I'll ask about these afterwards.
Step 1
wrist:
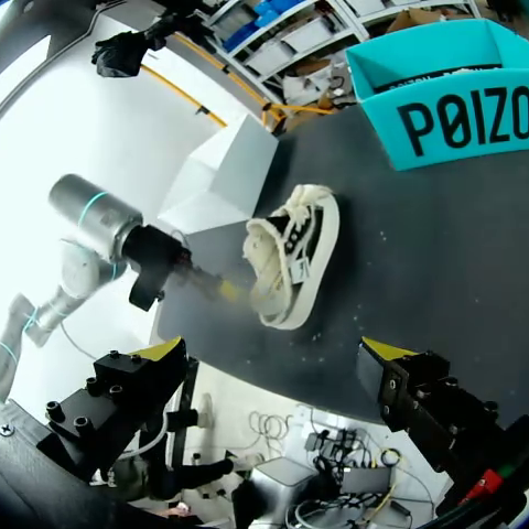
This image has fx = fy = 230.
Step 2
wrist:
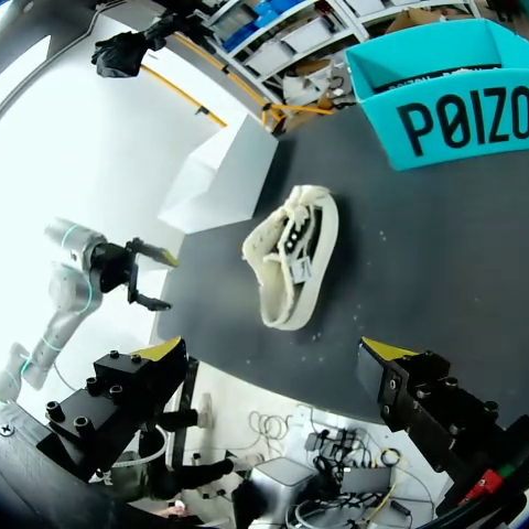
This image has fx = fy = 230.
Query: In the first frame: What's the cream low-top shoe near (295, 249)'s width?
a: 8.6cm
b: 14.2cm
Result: b: 14.2cm
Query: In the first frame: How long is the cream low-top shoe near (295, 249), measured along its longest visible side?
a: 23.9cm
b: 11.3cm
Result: a: 23.9cm
